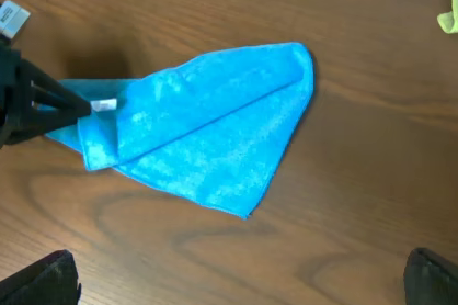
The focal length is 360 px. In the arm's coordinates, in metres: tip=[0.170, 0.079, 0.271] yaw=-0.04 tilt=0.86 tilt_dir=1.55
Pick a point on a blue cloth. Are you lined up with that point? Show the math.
Blue cloth: at (193, 135)
Spot straight below the gripper: (242, 300)
Offset right in the image ≈ -0.057 m
Offset up in the image ≈ 0.177 m
Image right, in the arm's axes = (cos(yaw), sin(yaw)) = (cos(-0.04), sin(-0.04)) = (0.999, -0.040)
Image up, in the arm's axes = (-sin(yaw), cos(yaw)) = (0.040, 0.999)
Move = offset right × image right + offset up × image up = -0.057 × (0.999, -0.040) + 0.177 × (0.040, 0.999) = (-0.050, 0.179) m
Target = tip + move = (0.170, 0.079) + (-0.050, 0.179) = (0.120, 0.258) m
Length of the move = √((-0.050)² + 0.179²) = 0.186 m
Lined up (within 0.02 m)? 0.186 ≥ 0.02, so no
